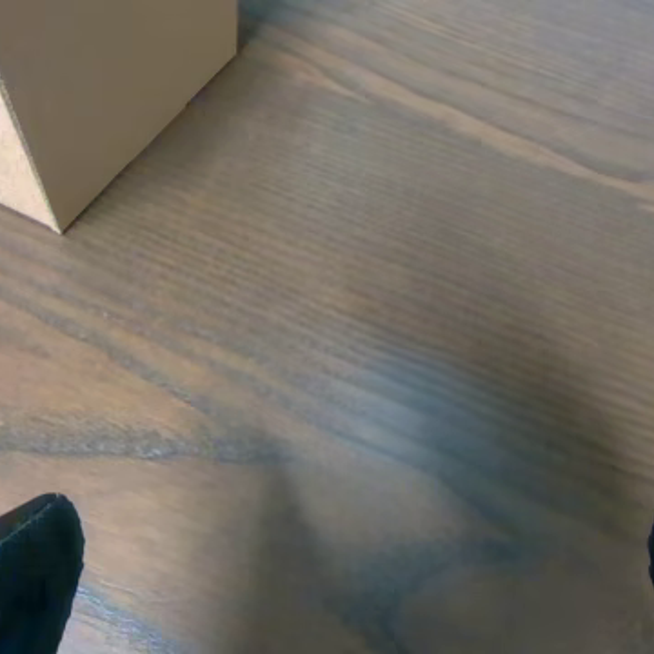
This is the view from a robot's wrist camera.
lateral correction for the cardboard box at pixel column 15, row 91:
Left.
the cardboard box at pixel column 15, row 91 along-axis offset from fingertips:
11.3 centimetres.
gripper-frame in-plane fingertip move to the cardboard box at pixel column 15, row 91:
Left by 10.2 centimetres and up by 6.2 centimetres.
